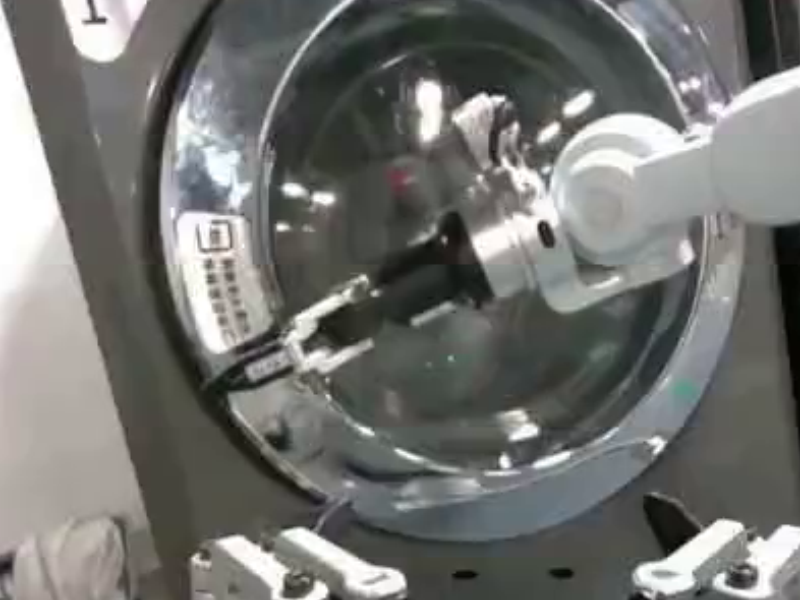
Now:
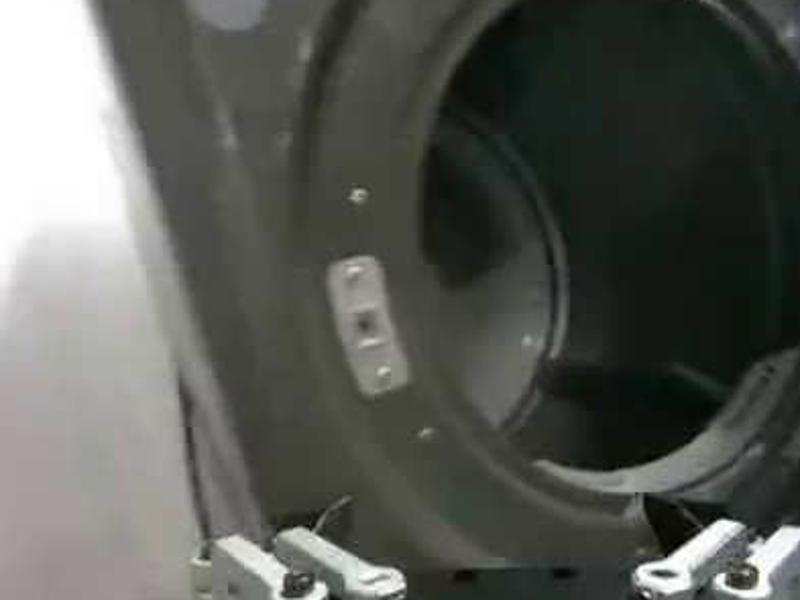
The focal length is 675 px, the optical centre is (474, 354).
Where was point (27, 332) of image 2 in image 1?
[57, 273]
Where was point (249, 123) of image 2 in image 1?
[112, 131]
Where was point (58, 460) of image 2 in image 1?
[77, 382]
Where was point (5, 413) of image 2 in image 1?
[36, 340]
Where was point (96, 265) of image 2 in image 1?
hidden
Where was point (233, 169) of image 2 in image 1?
[99, 166]
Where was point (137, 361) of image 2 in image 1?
hidden
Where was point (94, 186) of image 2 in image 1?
hidden
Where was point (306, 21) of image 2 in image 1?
[161, 54]
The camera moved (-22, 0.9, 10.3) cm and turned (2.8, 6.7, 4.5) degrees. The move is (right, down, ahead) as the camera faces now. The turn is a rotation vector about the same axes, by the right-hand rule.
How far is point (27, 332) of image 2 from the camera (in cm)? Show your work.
Match in image 1: (57, 273)
Lens distortion: small
Corrected for the turn = (57, 273) rotated by (-2.8, -6.7, -4.5) degrees = (-64, 340)
Parallax in x = -64 - 27 = -91 px
Pixels from centre = -64 - 474 = -538 px
Depth = (focal length × move right - pixels from centre × move ahead) / parallax = (675 × (-22) - (-538) × 10.3) / (-91) = (-14850 - (-5541.4)) / (-91) = -9308.6 / (-91) = 102.3 cm
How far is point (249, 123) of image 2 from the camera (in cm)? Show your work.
Match in image 1: (112, 131)
Lens distortion: small
Corrected for the turn = (112, 131) rotated by (-2.8, -6.7, -4.5) degrees = (-7, 186)
Parallax in x = -7 - 249 = -256 px
Pixels from centre = -7 - 474 = -481 px
Depth = (focal length × move right - pixels from centre × move ahead) / parallax = (675 × (-22) - (-481) × 10.3) / (-256) = (-14850 - (-4954.3)) / (-256) = -9895.7 / (-256) = 38.7 cm
